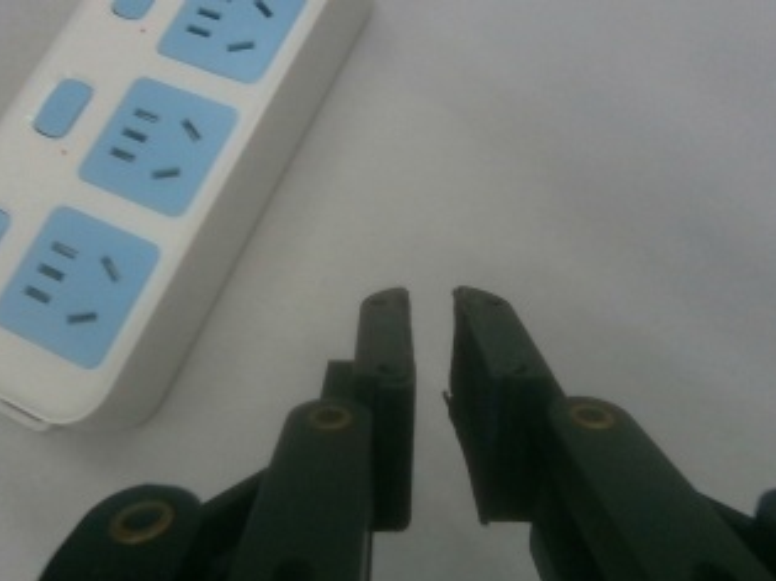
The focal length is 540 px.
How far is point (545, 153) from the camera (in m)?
0.164
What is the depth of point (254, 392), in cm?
15.2
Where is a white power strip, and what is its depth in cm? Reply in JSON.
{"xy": [52, 291], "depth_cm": 13.3}
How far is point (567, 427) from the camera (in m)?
0.067
